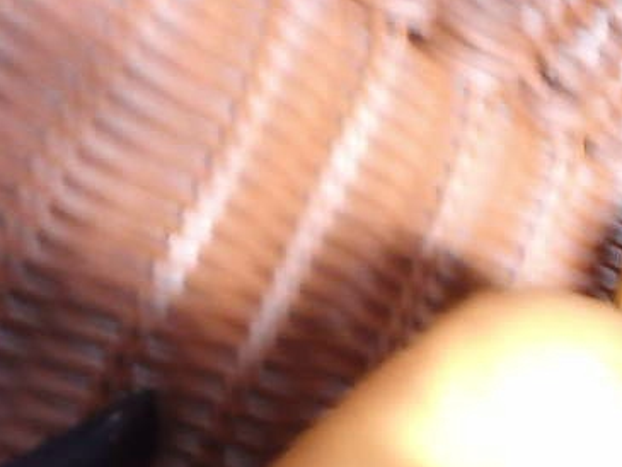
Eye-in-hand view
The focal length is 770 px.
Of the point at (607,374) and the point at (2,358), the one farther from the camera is the point at (2,358).
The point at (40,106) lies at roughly 13.5 cm from the camera.
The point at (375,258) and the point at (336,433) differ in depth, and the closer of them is the point at (336,433).
